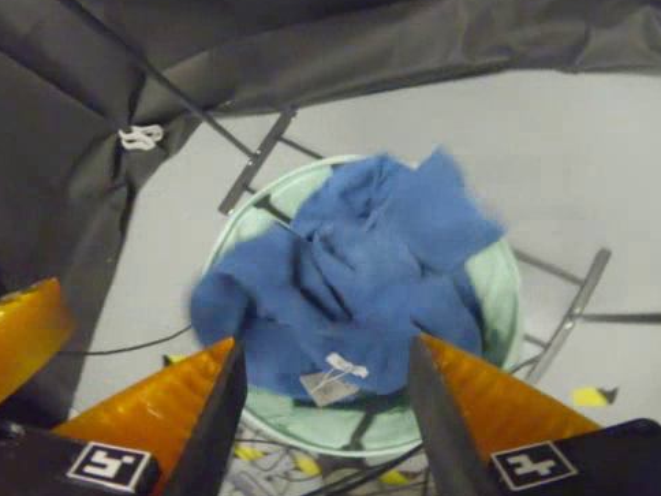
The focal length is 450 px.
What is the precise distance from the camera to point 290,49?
81.9 centimetres

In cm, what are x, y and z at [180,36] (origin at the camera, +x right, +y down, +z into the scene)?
(-28.0, -43.2, 68.4)

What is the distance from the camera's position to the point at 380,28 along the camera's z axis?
0.831m

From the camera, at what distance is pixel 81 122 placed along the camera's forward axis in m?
0.844

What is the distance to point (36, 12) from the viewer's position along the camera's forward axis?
51.4 centimetres

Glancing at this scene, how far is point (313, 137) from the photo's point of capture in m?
1.050

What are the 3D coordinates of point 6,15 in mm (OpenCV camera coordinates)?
(-561, -413, 487)

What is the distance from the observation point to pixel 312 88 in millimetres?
946

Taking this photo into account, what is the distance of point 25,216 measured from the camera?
988 mm

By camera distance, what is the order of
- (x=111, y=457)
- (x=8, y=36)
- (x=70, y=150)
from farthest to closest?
(x=70, y=150) → (x=8, y=36) → (x=111, y=457)

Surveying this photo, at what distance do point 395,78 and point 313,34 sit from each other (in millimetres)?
267

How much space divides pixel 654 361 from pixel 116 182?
138.9 centimetres

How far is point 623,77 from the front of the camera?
0.805 meters

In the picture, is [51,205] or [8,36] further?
[51,205]

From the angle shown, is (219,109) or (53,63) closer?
(53,63)

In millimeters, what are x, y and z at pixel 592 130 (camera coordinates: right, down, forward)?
(587, -271, 818)

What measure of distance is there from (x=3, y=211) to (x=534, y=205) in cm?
128.9

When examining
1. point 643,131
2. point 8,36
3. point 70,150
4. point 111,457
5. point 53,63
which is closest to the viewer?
point 111,457

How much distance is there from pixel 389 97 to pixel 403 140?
0.463 feet

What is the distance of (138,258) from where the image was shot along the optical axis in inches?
46.11

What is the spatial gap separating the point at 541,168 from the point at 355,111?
480mm

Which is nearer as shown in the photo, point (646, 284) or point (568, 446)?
point (568, 446)

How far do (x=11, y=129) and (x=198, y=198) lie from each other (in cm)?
54.2
